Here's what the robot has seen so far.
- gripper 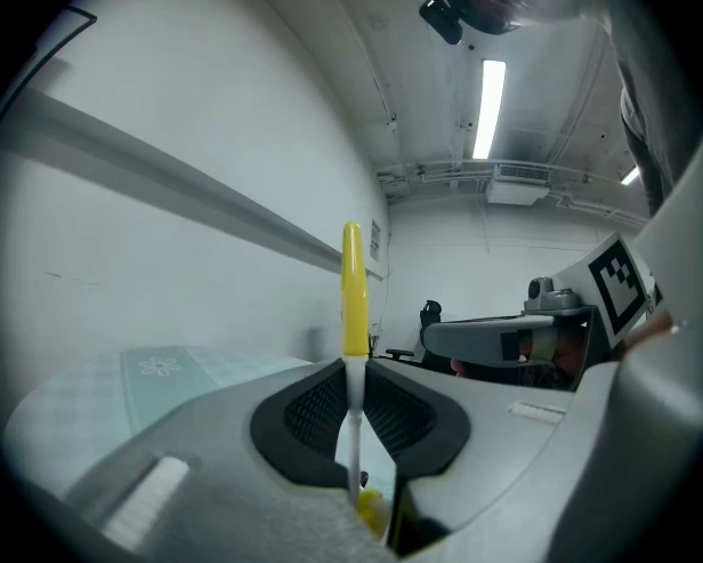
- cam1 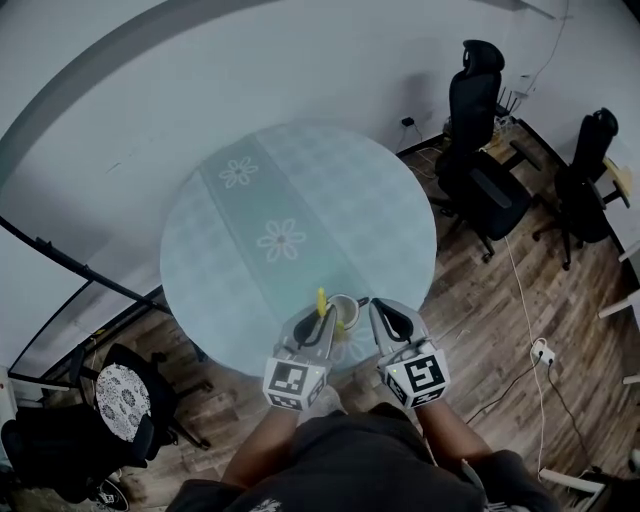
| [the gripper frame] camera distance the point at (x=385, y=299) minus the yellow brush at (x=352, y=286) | 9.8 ft. |
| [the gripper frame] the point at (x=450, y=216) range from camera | 9.2 ft. |
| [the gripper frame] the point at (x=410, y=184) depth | 9.2 ft. |
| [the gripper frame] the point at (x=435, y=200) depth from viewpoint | 9.6 ft. |
